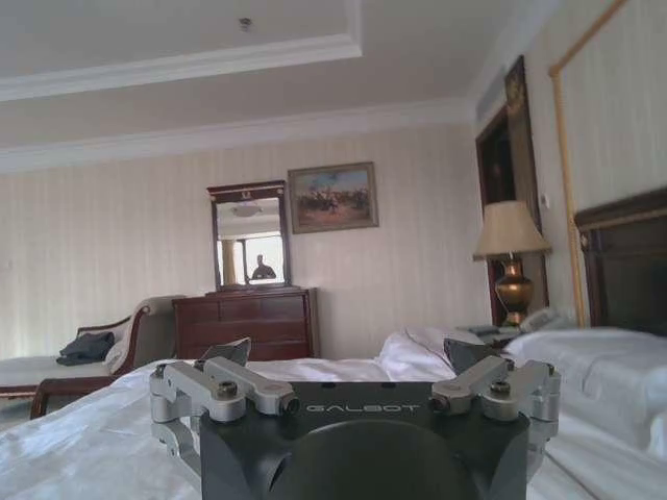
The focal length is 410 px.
[request] Which one is farther, camera-wise: point (162, 133) or point (279, 293)? Answer in a sentence.
[reply] Point (162, 133) is further away.
[request] Estimate, in the real 3D scene, the distance from point (162, 133) to point (388, 100). Answer in a sentence.
[reply] My estimate is 2.17 meters.
[request] Tell me: point (388, 100) or point (515, 314), which is nearer the camera? Tell me briefly.
[reply] Going with point (515, 314).
